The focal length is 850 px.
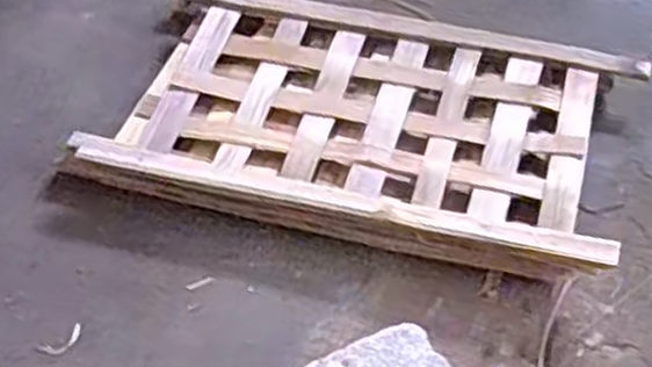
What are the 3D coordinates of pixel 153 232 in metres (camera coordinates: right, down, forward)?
(-0.135, 0.039, 0.674)

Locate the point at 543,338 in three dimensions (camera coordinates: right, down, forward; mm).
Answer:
(157, 112, 609)

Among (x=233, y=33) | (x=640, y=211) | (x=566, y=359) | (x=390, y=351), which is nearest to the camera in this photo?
(x=390, y=351)

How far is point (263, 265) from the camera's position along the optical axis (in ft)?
2.142

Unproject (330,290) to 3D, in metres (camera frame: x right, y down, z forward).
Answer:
(0.003, 0.081, 0.639)

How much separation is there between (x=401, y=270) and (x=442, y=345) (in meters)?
0.065

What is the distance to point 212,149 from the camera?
2.277ft

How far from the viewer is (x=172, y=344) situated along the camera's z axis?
24.77 inches

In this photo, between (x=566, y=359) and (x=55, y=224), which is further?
(x=55, y=224)

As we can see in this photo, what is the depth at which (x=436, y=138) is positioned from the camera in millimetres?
684

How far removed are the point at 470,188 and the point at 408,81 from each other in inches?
4.94

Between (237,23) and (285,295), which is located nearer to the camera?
(285,295)

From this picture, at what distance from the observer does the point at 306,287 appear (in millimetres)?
643

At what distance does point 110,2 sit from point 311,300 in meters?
0.404

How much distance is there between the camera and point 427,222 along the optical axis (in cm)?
62.4

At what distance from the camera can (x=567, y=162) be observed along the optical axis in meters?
0.664

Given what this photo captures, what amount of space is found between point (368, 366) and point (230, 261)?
168mm

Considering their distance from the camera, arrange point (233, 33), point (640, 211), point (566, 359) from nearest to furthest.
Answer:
point (566, 359) → point (640, 211) → point (233, 33)

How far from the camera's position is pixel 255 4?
2.642ft

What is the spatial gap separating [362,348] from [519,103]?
0.894ft

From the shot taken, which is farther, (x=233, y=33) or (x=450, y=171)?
(x=233, y=33)

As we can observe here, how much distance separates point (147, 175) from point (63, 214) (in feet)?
0.242

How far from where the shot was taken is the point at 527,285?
636 mm
